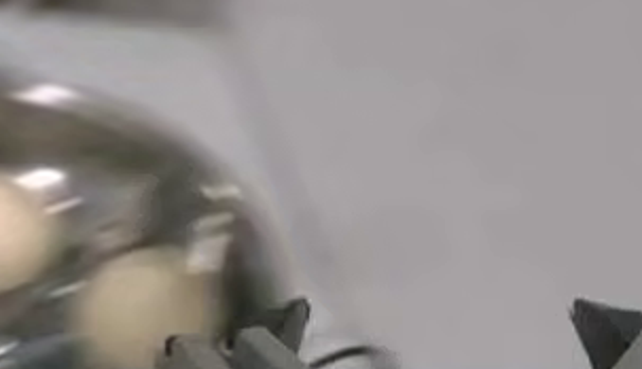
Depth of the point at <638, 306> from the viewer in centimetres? Somewhere near 36.2 cm.
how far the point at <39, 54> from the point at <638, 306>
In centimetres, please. Estimated: 66.9 cm.
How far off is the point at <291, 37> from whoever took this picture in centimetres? 77.3 cm from the camera.
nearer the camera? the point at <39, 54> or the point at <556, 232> The point at <556, 232> is closer to the camera.
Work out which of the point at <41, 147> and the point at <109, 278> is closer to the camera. Closer: the point at <109, 278>
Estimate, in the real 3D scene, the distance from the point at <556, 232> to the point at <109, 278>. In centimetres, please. Roughly 26.3 cm.
